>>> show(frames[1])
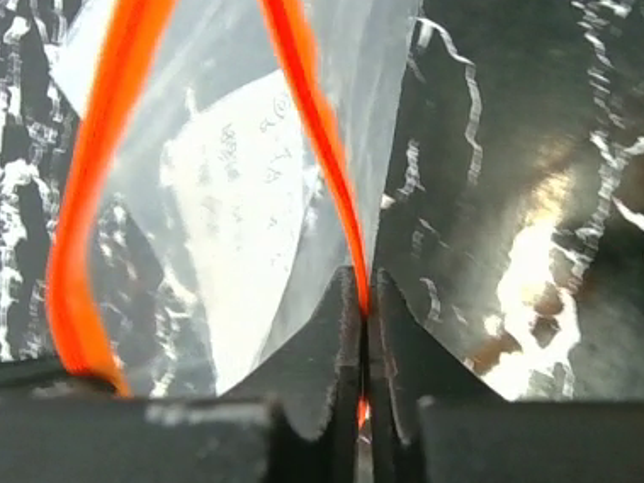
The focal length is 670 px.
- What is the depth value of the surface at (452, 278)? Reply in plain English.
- Measured from the camera, the surface at (452, 278) is 22 centimeters away.
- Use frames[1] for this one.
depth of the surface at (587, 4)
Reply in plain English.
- The surface at (587, 4) sits 18 centimeters from the camera.
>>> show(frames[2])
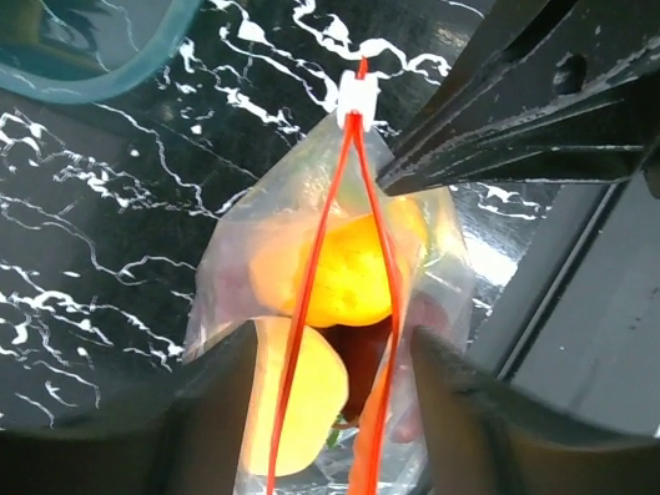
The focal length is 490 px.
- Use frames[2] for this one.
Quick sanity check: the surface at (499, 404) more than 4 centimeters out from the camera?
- Yes
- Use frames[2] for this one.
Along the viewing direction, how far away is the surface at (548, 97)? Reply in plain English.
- In camera coordinates, the surface at (548, 97) has a depth of 11 centimeters.
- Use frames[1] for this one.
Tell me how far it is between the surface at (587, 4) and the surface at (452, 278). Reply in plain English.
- A straight line from the surface at (587, 4) to the surface at (452, 278) would be 9 centimeters long.
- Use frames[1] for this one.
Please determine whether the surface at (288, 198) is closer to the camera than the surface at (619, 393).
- No
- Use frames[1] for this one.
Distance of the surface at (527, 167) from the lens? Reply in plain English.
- From where the picture was taken, the surface at (527, 167) is about 20 centimeters away.
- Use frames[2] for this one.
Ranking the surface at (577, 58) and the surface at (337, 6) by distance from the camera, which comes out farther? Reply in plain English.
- Ranking the surface at (577, 58) and the surface at (337, 6) by depth, the farther comes out as the surface at (337, 6).
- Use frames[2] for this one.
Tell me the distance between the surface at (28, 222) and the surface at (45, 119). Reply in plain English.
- The real-world distance between the surface at (28, 222) and the surface at (45, 119) is approximately 8 centimeters.
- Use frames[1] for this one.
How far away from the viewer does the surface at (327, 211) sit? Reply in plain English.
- The surface at (327, 211) has a depth from the camera of 24 centimeters.
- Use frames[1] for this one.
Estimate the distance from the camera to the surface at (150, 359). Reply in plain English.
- Measured from the camera, the surface at (150, 359) is 32 centimeters away.
